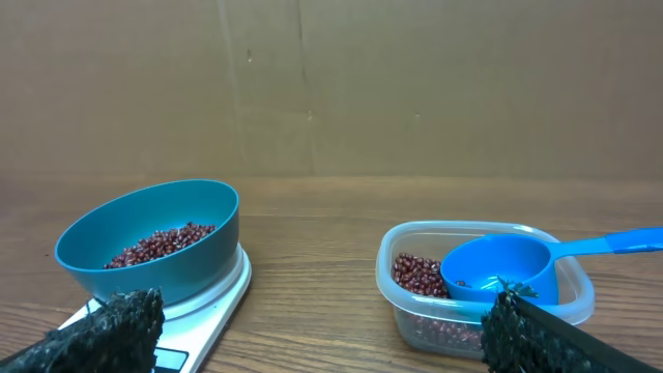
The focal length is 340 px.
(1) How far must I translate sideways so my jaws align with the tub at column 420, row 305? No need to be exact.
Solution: The lateral move that lines the hand up with the tub at column 420, row 305 is 0.07 meters right.
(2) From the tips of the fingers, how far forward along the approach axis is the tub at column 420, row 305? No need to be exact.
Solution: In the gripper's forward direction, the gap from the tips to the tub at column 420, row 305 measures 0.12 meters.
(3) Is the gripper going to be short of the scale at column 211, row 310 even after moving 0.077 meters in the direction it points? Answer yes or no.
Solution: Yes
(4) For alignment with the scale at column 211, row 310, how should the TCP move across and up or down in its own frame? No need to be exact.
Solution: To line the gripper up with the scale at column 211, row 310 in its own frame, it should move 0.11 meters left and 0.17 meters down.
